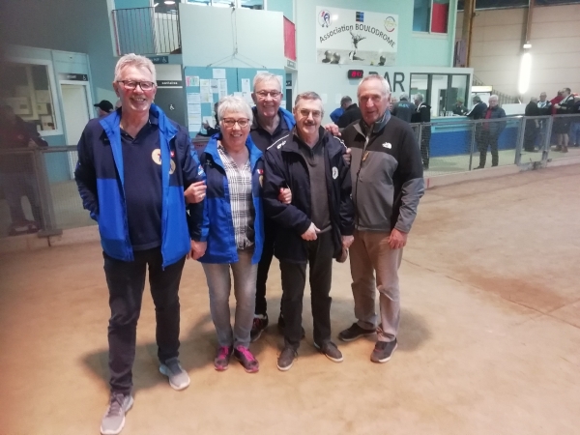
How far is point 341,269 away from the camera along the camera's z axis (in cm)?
408

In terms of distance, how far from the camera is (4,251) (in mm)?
685

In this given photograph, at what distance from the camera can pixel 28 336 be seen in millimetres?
2842

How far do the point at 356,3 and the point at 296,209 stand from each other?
9391 mm

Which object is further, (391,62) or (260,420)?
(391,62)

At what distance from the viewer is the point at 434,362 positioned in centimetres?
256

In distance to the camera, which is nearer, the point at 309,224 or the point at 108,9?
the point at 309,224

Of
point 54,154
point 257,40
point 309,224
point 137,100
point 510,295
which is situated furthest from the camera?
point 257,40

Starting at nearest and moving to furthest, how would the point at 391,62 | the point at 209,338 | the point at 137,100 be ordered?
1. the point at 137,100
2. the point at 209,338
3. the point at 391,62

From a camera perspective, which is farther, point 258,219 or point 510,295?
point 510,295

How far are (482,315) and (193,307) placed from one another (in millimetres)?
2132

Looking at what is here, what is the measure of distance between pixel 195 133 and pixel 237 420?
6.22 meters

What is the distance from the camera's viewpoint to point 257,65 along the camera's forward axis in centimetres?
799

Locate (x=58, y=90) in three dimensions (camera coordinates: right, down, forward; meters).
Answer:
(-4.01, -2.20, 7.44)

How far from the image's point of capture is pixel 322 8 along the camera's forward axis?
9.48 meters

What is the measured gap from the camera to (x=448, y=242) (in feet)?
15.4

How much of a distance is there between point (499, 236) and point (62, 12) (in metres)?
5.01

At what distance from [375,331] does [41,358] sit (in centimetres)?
211

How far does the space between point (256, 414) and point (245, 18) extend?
7218 mm

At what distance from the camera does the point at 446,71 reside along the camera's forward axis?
11977 millimetres

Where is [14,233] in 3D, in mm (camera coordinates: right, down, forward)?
(-2734, 158, 4250)

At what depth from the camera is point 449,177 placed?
7.73 metres

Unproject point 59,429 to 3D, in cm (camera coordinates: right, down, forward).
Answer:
(-110, 101, 205)
